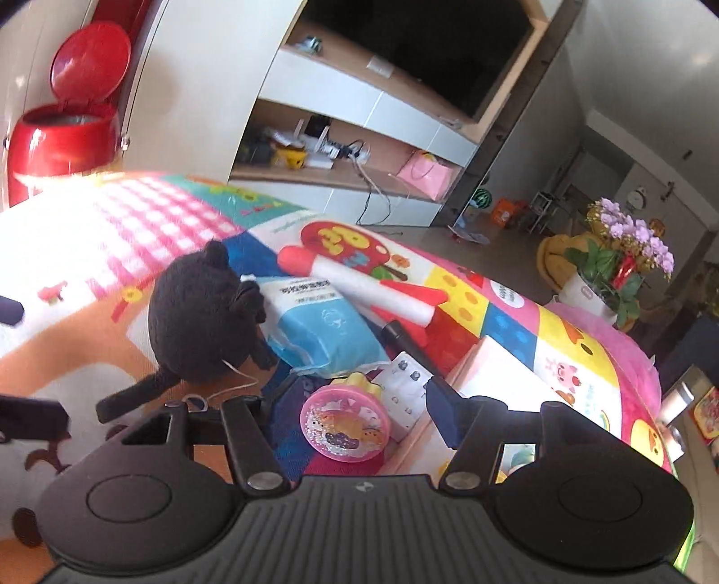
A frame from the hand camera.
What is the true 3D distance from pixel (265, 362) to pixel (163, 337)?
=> 6 cm
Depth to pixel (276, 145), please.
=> 128 cm
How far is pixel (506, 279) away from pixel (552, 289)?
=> 78 cm
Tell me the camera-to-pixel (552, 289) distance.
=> 166 cm
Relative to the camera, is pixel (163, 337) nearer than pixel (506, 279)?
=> yep
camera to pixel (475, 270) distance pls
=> 223 cm
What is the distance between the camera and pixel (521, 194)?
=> 442 cm
